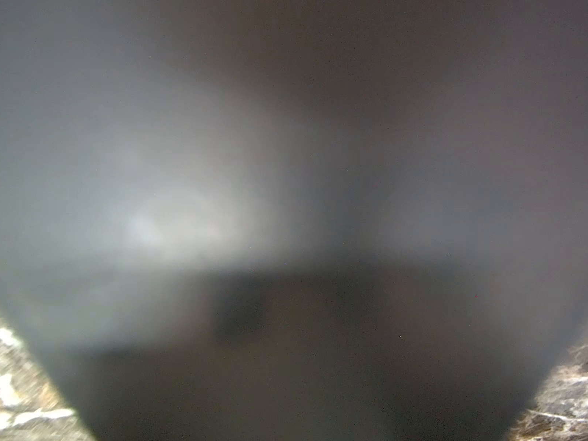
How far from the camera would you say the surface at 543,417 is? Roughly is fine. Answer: 20 centimeters
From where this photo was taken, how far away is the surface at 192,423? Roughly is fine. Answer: 8 centimeters
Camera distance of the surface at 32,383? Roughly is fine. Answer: 17 centimeters
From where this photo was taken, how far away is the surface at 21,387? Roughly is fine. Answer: 17 centimeters
